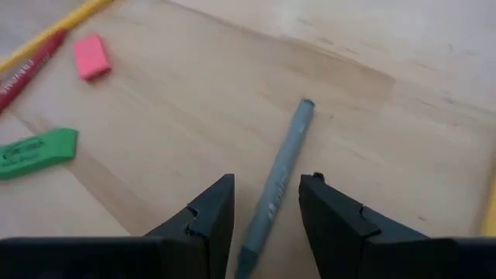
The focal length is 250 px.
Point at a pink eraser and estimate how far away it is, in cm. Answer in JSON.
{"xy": [91, 56], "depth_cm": 17.2}
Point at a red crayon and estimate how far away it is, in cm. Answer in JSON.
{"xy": [23, 70], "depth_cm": 18.5}
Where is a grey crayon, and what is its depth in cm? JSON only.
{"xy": [285, 159], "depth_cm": 11.4}
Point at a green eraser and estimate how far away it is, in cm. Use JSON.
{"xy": [35, 152], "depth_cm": 13.9}
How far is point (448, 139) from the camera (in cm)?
10.7
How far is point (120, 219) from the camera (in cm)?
11.6
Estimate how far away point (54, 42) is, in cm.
19.6
